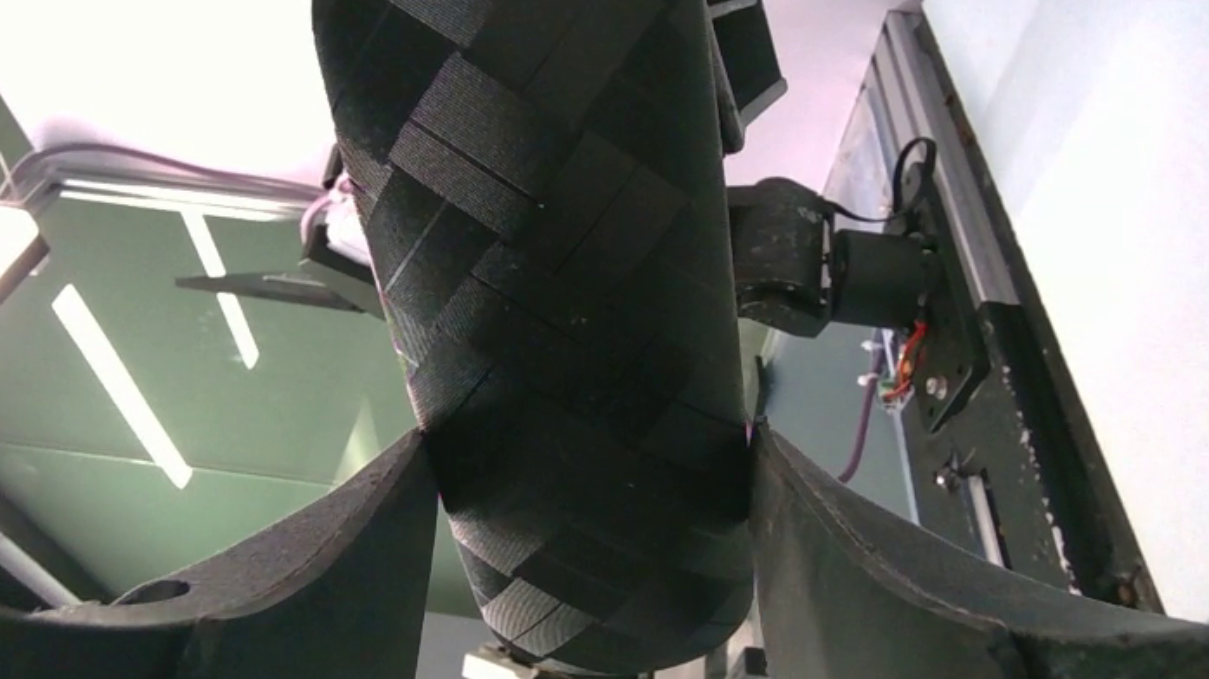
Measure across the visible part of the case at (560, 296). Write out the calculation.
True size ≈ 5.8 cm
Opposite edges: (388, 319), (732, 275)
Size in pixels = √((732 - 388)² + (319 - 275)²) = 347 px
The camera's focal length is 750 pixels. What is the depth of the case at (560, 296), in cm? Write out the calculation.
Distance = focal length × true size / size in pixels = 750 × 5.8 / 347 = 12.5 cm
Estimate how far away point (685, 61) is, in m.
0.110
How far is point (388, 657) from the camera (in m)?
0.105
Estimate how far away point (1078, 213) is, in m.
0.349
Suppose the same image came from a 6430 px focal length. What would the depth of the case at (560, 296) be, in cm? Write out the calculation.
Distance = focal length × true size / size in pixels = 6430 × 5.8 / 347 = 107.5 cm
